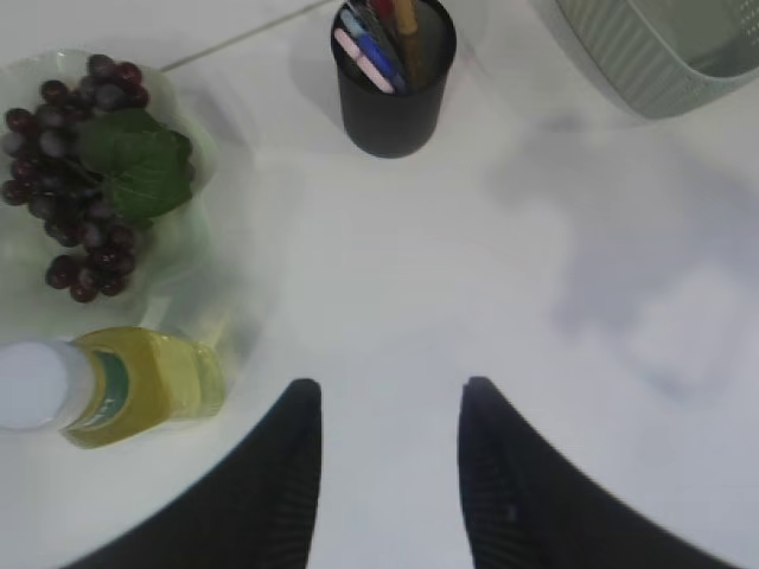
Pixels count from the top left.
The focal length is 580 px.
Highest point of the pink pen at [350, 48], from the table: 11.5 centimeters
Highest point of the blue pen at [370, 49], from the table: 11.5 centimeters
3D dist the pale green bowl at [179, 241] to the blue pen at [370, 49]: 20.6 centimeters
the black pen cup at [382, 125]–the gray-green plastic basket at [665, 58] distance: 20.2 centimeters
